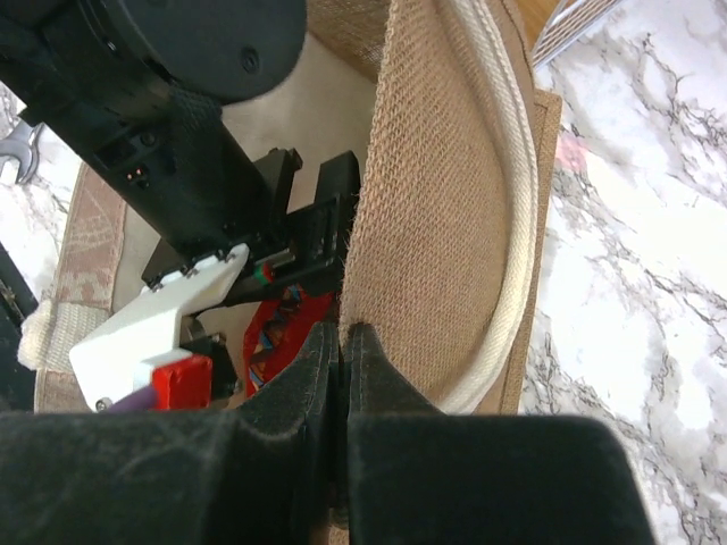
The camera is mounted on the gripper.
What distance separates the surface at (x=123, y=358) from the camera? 15.6 cm
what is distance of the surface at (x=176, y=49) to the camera 11.0 cm
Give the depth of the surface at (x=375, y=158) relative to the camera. 12.9 cm
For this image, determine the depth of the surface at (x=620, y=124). 41.6 cm
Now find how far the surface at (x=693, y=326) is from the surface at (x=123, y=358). 44.3 cm
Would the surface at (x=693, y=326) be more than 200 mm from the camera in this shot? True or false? true
